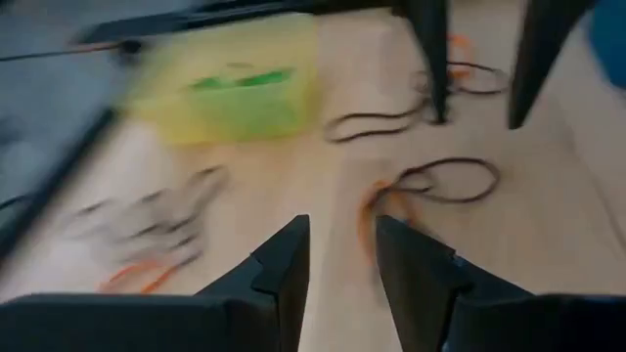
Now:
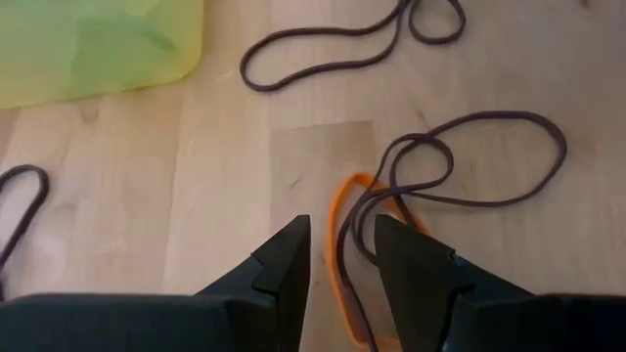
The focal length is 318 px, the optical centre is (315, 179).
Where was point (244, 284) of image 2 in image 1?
on the gripper
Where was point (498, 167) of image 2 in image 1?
[458, 185]
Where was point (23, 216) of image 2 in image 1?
[211, 189]
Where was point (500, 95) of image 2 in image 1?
[466, 151]
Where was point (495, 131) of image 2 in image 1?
[460, 168]
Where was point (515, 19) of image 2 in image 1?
[483, 113]
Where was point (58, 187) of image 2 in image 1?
[228, 178]
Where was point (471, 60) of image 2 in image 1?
[453, 133]
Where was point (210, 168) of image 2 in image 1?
[305, 175]
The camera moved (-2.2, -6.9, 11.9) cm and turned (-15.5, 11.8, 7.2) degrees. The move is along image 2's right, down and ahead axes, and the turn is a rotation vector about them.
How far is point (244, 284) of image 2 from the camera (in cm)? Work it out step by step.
Match in image 1: it moves with the camera, so can't triangulate
Depth ≈ 6.2 cm
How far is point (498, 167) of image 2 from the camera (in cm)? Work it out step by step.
Match in image 1: (458, 185)
Lens distortion: small
Without the rotation = (458, 185) rotated by (15.5, -11.8, -7.2) degrees = (383, 86)
Shift in x = 383 - 498 = -115 px
Pixels from centre = 383 - 315 = 68 px
Depth = (focal length * move right - pixels from centre * move ahead) / shift = (318 * (-2.2) - 68 * 11.9) / (-115) = (-699.6 - 809.2) / (-115) = -1508.8 / (-115) = 13.1 cm
